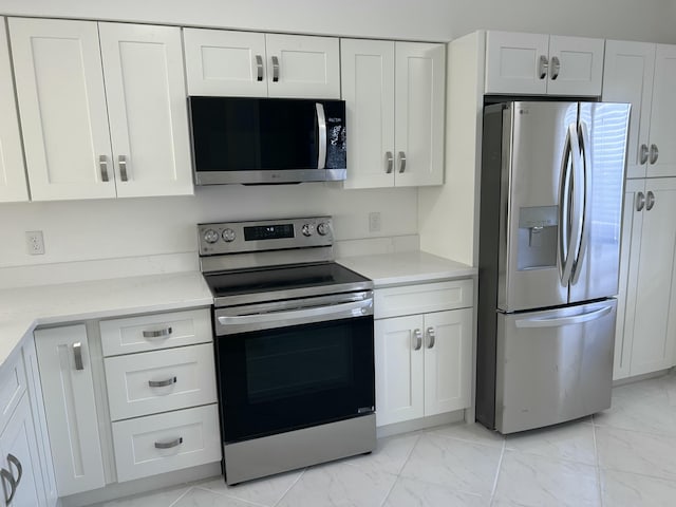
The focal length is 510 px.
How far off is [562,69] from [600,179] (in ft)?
1.92

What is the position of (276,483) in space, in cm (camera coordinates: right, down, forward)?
(-28, 103, 229)

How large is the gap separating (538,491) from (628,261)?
1.44 m

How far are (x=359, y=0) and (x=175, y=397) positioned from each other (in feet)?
6.61

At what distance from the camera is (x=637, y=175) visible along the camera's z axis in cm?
279

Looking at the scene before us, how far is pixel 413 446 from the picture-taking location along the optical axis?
8.39 ft

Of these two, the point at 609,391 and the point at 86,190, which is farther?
the point at 609,391

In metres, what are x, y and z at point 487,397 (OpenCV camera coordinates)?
(0.77, 0.74, 2.62)

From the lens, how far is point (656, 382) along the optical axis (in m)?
3.20

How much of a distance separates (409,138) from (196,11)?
45.9 inches

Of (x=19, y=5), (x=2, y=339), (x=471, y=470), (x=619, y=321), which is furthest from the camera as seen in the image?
(x=619, y=321)

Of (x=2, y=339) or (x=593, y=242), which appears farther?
(x=593, y=242)

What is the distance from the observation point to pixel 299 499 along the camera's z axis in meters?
2.17

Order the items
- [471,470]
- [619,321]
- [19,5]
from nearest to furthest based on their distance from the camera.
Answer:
1. [19,5]
2. [471,470]
3. [619,321]

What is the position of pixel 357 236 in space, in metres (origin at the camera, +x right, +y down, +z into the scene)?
(0.11, -0.10, 2.95)

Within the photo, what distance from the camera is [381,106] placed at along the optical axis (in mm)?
2561

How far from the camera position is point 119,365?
2.04 m

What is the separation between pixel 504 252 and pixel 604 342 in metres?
0.80

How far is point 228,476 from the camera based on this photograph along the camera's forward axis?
2.22m

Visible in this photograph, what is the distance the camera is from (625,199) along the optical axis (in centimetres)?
279

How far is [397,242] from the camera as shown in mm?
3039

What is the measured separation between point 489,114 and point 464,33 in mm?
616

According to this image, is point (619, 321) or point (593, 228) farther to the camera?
point (619, 321)
